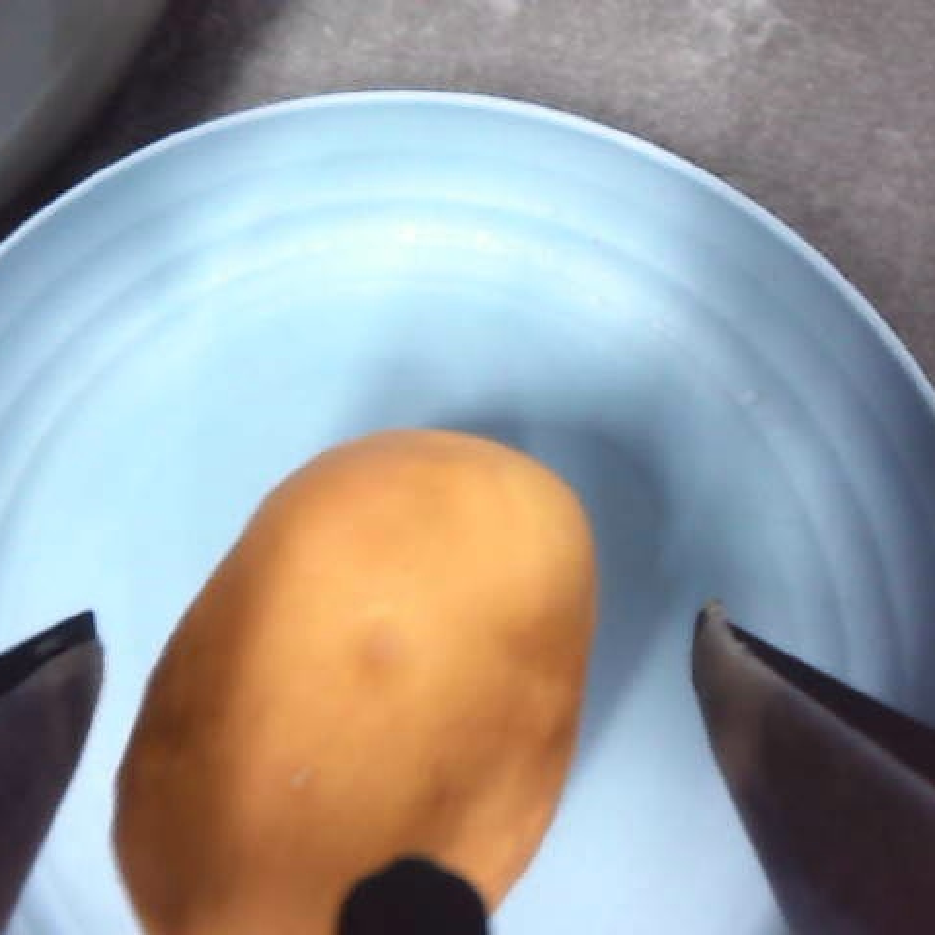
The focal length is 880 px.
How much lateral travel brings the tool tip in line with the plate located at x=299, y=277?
2 cm to the left

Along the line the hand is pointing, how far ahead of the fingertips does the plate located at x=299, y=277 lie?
6 cm

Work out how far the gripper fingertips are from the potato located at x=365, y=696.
3 cm

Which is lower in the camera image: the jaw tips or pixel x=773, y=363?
the jaw tips

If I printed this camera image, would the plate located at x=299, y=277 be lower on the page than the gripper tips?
no

